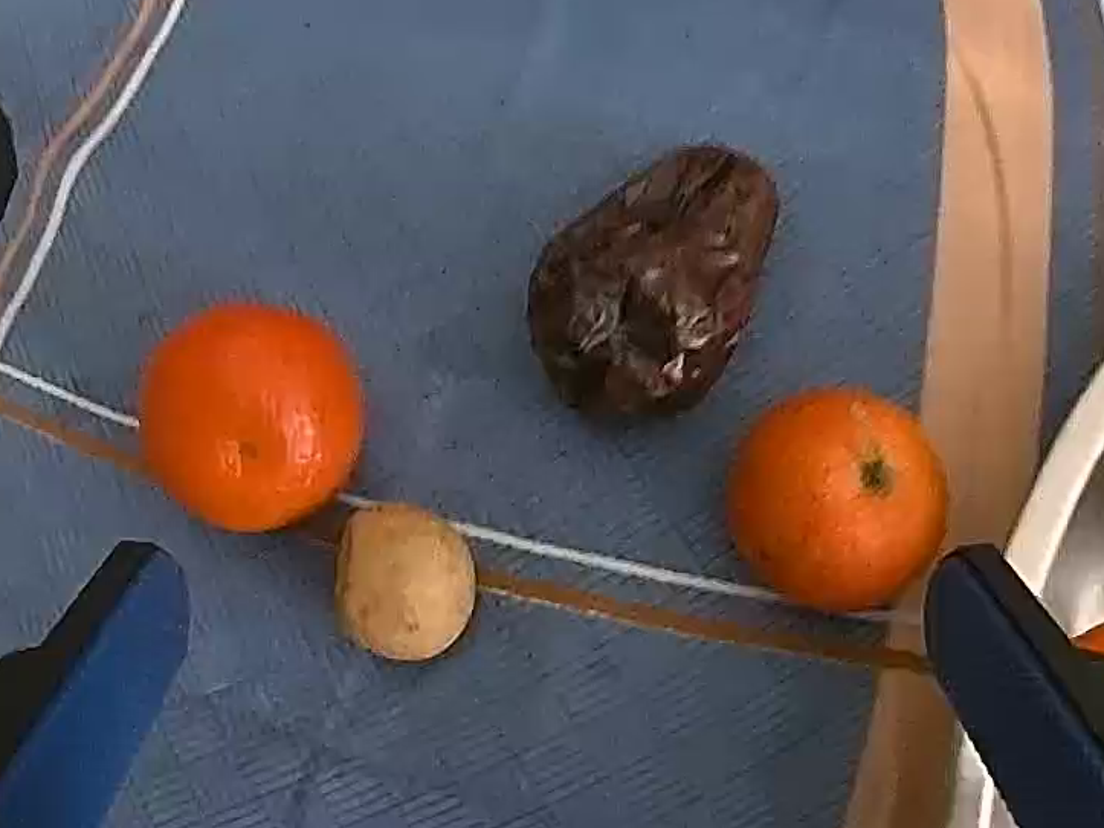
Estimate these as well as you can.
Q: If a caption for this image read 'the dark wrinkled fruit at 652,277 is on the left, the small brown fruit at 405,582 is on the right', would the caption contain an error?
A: yes
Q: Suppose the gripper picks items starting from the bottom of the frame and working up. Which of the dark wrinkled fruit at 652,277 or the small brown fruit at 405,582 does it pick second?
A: the dark wrinkled fruit
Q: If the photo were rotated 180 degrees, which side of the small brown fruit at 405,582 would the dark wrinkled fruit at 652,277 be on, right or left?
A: left
